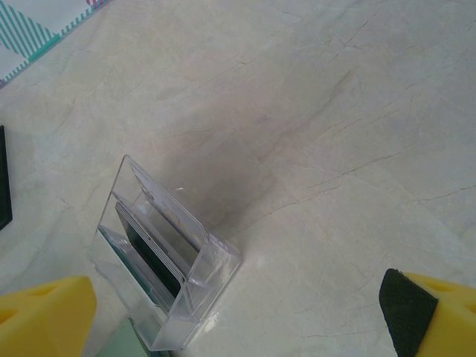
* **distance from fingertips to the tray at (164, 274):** 13 cm
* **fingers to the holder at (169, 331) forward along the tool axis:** 7 cm
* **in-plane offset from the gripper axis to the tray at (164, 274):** 5 cm to the left; 8 cm down
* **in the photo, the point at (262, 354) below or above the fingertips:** below
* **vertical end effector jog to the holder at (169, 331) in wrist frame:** 11 cm down
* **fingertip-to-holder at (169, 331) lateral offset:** 5 cm to the left
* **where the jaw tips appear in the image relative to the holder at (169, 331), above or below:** above
